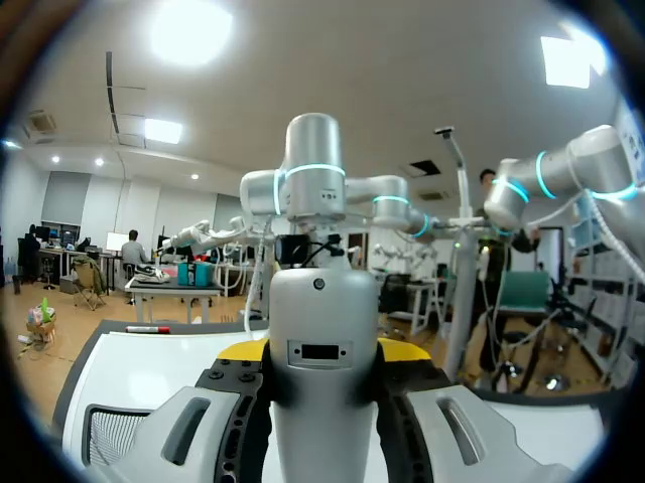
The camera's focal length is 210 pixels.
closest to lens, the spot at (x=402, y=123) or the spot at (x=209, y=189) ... The spot at (x=402, y=123)
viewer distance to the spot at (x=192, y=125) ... 2.1m
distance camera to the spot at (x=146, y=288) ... 0.9m
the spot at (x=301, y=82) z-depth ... 1.6m
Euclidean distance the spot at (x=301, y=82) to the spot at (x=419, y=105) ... 1.2m
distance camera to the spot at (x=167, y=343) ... 0.4m
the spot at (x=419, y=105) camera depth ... 1.7m
